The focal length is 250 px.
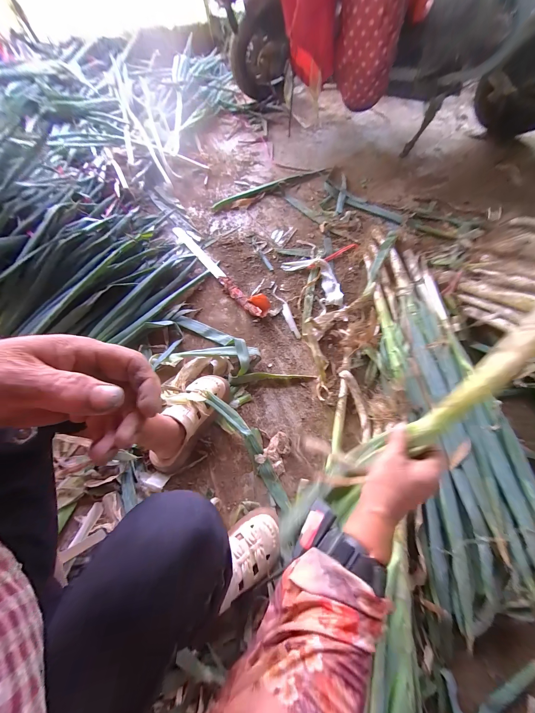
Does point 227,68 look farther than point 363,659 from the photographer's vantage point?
Yes

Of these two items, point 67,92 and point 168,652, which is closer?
point 168,652

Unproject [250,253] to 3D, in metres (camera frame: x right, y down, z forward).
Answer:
(-0.060, -0.363, 0.876)

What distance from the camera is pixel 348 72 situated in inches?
33.36

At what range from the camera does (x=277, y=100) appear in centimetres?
118.7

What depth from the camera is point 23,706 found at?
15.6 centimetres

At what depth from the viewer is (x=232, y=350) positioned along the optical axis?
69.5cm

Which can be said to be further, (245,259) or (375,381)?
(245,259)

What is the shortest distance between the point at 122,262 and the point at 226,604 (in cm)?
89.5

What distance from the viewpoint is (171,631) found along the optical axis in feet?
0.674

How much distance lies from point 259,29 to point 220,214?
784 mm

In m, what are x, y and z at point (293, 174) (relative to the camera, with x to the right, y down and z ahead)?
(0.107, -0.758, 1.037)

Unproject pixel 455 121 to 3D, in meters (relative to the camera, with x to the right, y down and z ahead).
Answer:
(0.874, -1.094, 1.159)

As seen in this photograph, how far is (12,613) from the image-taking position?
18.3 cm

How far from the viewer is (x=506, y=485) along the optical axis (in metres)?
0.496

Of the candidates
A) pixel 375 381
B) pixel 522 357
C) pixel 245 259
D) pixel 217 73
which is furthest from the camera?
pixel 217 73

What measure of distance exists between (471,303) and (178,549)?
34.48 inches

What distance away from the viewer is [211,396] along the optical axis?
61.9 cm

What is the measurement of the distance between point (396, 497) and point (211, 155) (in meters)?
1.346

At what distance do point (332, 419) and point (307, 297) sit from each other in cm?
38.4

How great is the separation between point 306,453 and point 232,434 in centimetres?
19.5

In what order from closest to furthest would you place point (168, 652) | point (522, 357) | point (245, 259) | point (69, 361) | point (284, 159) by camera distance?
1. point (69, 361)
2. point (168, 652)
3. point (522, 357)
4. point (245, 259)
5. point (284, 159)

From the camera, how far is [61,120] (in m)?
1.124
